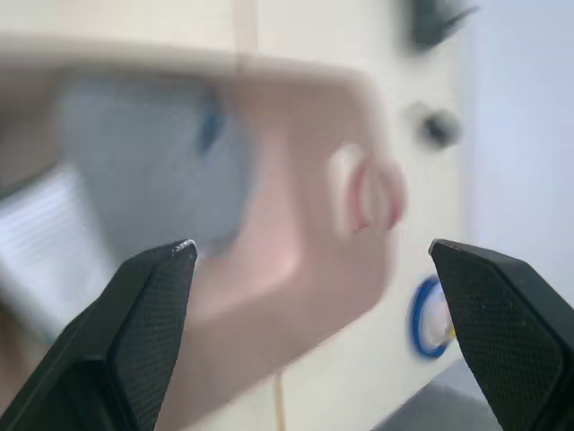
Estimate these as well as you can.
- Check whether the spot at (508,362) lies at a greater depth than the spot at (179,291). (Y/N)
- N
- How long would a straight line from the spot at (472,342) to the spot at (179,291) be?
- 7.2 centimeters
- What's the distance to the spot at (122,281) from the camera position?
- 7.0 centimeters
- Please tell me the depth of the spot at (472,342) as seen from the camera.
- 8.1 centimeters
